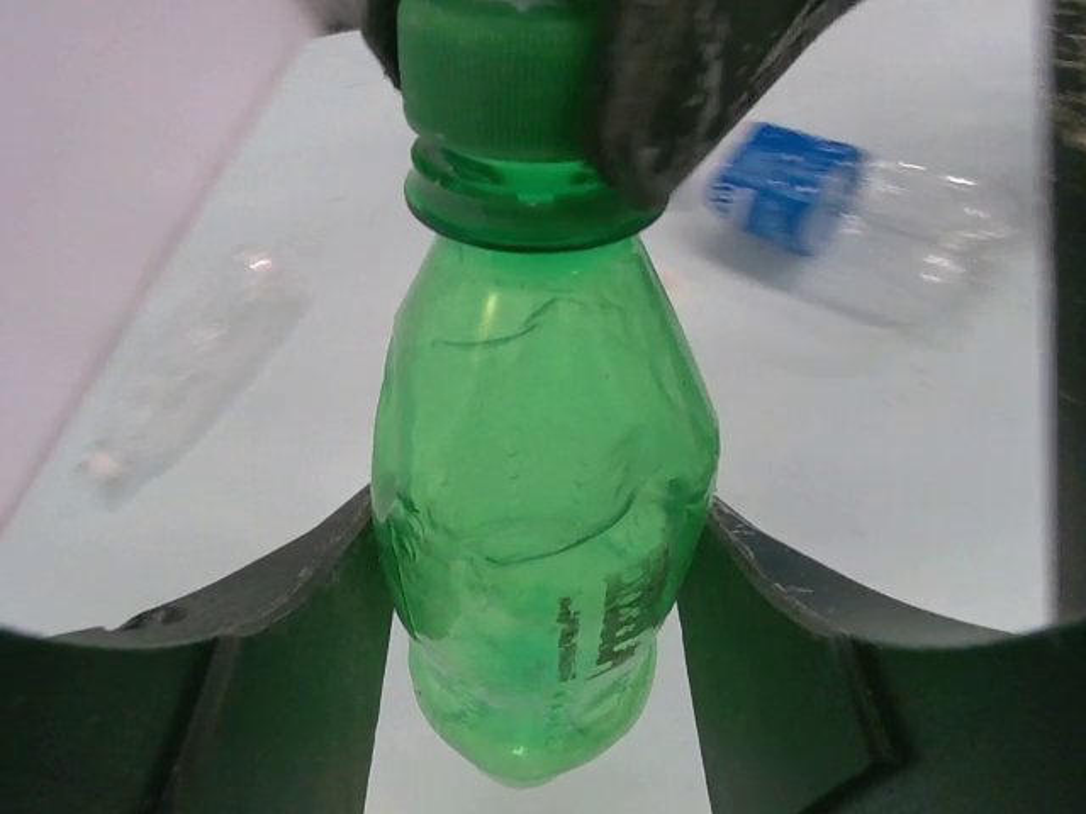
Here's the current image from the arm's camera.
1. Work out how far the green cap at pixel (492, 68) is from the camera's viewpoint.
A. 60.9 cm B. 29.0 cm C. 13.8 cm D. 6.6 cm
D. 6.6 cm
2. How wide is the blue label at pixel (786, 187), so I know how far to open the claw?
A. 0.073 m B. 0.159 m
A. 0.073 m
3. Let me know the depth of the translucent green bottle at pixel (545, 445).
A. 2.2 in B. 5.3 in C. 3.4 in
C. 3.4 in
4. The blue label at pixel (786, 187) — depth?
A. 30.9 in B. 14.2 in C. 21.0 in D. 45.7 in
B. 14.2 in
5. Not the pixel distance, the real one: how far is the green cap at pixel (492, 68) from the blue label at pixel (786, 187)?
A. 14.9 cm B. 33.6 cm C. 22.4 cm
B. 33.6 cm
